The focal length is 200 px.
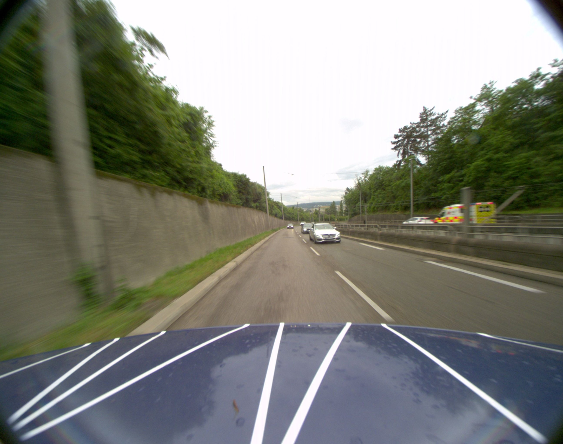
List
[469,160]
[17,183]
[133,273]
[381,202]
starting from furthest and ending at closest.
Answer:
[381,202] > [469,160] > [133,273] > [17,183]

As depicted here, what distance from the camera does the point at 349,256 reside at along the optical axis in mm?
8747

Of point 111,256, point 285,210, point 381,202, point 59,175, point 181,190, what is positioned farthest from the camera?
point 285,210

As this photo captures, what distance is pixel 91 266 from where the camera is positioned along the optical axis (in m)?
3.40

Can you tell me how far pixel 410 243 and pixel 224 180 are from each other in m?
13.9

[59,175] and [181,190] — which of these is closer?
[59,175]

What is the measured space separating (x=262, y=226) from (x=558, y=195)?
98.0ft

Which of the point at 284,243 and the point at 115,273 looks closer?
the point at 115,273

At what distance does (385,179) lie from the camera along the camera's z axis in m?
57.1

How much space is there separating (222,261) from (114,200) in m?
4.06

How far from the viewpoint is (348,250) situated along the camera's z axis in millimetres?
10616

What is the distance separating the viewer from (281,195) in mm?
69665

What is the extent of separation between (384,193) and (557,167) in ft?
117

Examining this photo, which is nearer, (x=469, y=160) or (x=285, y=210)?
(x=469, y=160)

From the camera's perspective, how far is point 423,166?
44557 millimetres

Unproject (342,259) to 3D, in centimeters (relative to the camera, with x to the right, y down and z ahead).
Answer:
(251, 147, 830)

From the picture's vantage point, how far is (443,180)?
3254 centimetres

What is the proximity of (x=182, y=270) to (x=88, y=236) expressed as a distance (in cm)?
295

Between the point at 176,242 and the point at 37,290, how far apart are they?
3.55 metres

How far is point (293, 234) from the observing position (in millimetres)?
25860

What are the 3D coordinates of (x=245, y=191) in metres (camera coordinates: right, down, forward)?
(-4.50, -3.99, 24.24)

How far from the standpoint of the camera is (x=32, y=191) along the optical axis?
2824mm

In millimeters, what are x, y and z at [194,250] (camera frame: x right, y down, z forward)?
(-3267, 972, 7298)
